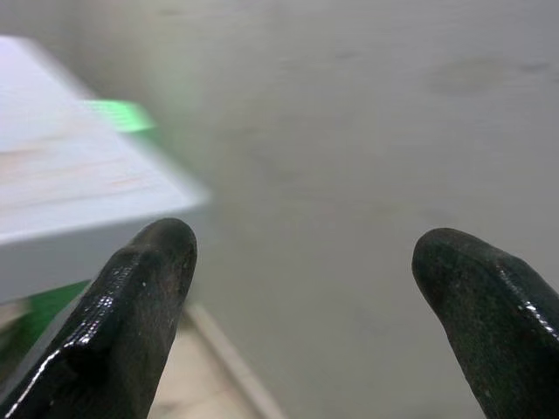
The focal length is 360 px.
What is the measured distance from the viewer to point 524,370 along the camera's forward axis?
63 millimetres

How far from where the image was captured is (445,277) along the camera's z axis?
86 mm

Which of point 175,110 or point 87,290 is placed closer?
point 87,290

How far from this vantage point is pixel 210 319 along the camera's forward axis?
0.874 meters

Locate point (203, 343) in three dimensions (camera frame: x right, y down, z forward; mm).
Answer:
(-201, 340, 897)

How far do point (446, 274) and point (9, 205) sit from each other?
9.73 inches

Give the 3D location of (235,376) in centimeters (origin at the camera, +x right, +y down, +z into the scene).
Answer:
(-11.1, 39.1, 82.8)

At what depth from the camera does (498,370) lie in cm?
7.0

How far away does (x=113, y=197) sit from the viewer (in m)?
0.246

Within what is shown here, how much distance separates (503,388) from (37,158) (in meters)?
0.325

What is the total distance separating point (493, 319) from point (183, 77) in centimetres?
81.0

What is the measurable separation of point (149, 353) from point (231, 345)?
2.716ft

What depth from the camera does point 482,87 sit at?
1.096 feet

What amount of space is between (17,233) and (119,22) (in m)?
0.867

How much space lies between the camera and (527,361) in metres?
0.063

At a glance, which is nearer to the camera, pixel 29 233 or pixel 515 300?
pixel 515 300

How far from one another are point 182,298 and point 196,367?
0.882 meters

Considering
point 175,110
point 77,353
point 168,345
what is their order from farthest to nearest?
point 175,110, point 168,345, point 77,353

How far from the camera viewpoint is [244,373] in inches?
32.26

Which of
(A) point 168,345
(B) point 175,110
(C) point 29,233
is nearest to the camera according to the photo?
(A) point 168,345

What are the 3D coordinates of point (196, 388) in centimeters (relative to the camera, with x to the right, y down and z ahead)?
(-20.5, 42.3, 83.7)

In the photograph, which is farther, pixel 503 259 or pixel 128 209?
pixel 128 209

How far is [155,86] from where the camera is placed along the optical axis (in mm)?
837
